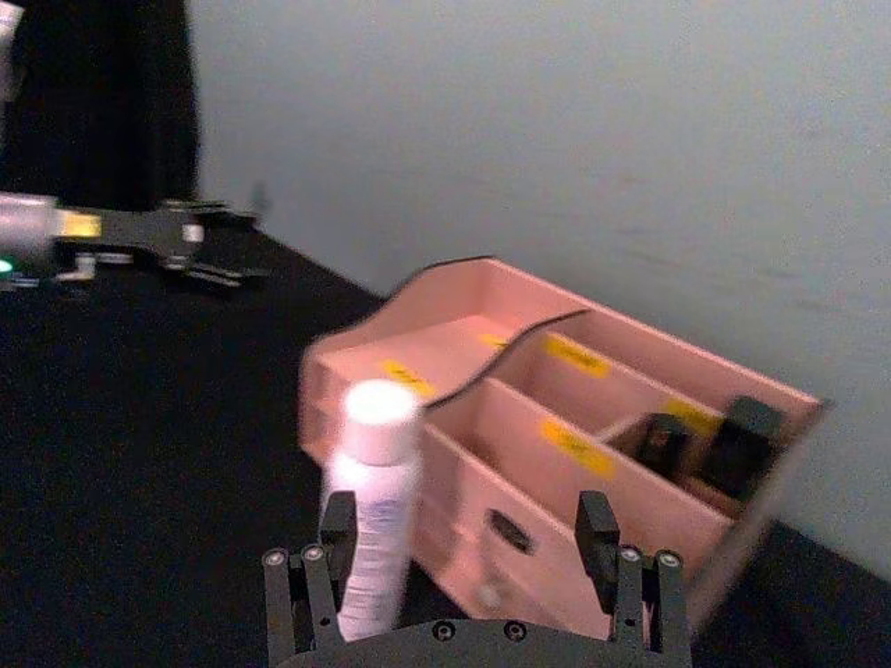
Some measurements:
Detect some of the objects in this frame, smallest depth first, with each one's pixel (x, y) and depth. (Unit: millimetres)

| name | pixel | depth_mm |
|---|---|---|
| white bottle | [376, 457] | 241 |
| pink desk organizer | [536, 394] | 410 |

